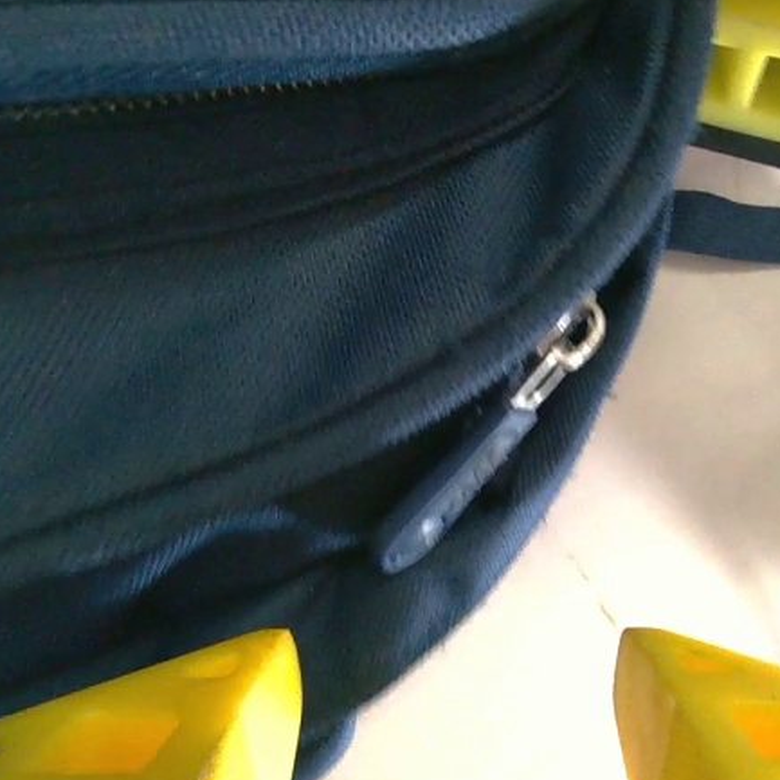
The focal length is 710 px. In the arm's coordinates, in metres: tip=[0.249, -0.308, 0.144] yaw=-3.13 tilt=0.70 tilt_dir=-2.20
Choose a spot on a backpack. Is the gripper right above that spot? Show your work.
Backpack: at (422, 173)
Spot straight below the gripper: (268, 552)
Offset right in the image ≈ -0.006 m (measured in the arm's xy plane; from this camera angle, the point appears right of the landing spot)
Offset up in the image ≈ 0.063 m
Image right, in the arm's axes = (cos(yaw), sin(yaw)) = (cos(-3.13), sin(-3.13)) = (-1.000, -0.012)
Image up, in the arm's axes = (-sin(yaw), cos(yaw)) = (0.012, -1.000)
Move = offset right × image right + offset up × image up = -0.006 × (-1.000, -0.012) + 0.063 × (0.012, -1.000) = (0.007, -0.063) m
Target = tip + move = (0.249, -0.308) + (0.007, -0.063) = (0.256, -0.371) m
Length of the move = √(0.007² + (-0.063)²) = 0.063 m
Lined up (within 0.02 m)? 0.063 ≥ 0.02, so no
